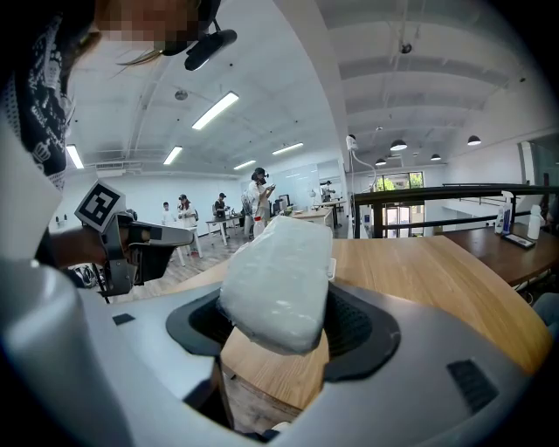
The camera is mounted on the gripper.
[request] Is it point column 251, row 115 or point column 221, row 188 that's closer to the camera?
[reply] Point column 251, row 115.
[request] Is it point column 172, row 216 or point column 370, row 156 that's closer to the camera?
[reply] Point column 172, row 216.
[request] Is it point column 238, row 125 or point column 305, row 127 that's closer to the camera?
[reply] Point column 238, row 125.
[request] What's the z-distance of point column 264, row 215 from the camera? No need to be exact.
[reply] 7 ft.
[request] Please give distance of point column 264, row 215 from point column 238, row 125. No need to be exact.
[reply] 11 ft.
